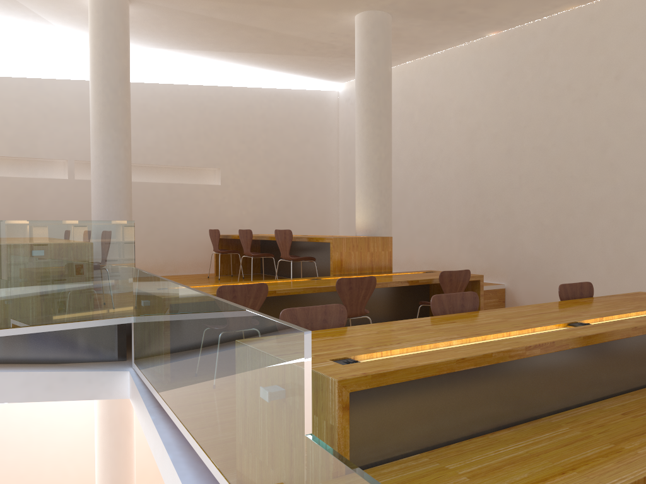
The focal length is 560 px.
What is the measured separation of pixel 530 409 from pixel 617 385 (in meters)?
0.63

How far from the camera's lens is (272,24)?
6.88m

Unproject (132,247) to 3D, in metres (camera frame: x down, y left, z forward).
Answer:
(0.05, 1.53, 4.49)

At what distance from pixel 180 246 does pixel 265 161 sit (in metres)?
1.99

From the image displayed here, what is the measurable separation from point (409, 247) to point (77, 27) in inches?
212

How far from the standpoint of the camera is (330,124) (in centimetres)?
983

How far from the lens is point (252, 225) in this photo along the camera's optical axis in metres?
9.07

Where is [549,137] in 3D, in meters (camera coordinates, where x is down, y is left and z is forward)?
(-1.19, -2.57, 6.33)

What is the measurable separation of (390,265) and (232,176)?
3859mm

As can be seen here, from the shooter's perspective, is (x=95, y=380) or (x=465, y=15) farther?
(x=465, y=15)

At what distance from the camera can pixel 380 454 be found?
1.89 metres

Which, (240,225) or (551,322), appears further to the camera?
(240,225)

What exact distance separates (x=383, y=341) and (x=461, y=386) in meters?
0.40

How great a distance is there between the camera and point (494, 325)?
2730mm

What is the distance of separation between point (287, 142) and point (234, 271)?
2.47 meters

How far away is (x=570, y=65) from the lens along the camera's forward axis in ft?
20.0

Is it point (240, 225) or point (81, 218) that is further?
point (240, 225)

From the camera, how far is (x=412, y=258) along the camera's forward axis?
8328 millimetres

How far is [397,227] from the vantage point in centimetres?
861

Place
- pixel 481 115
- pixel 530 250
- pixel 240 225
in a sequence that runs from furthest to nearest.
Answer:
1. pixel 240 225
2. pixel 481 115
3. pixel 530 250

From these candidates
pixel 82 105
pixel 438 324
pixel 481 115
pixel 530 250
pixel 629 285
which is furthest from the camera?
pixel 82 105

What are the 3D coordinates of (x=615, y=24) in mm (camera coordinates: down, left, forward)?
(-2203, -2963, 5670)

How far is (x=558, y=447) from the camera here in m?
2.01
